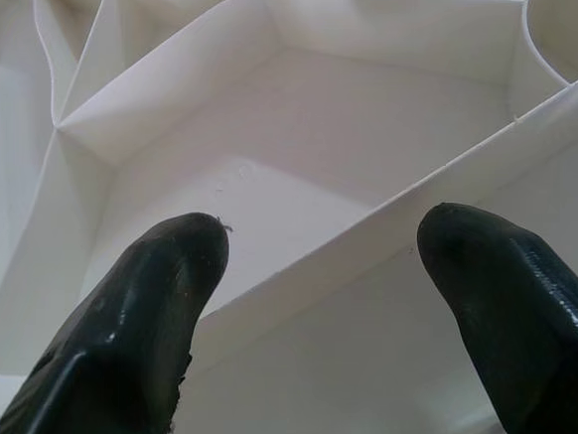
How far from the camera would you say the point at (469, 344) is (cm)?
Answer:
I'd say 8.3cm.
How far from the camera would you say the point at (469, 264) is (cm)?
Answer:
I'd say 7.9cm.
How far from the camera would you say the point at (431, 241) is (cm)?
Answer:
I'd say 9.4cm.
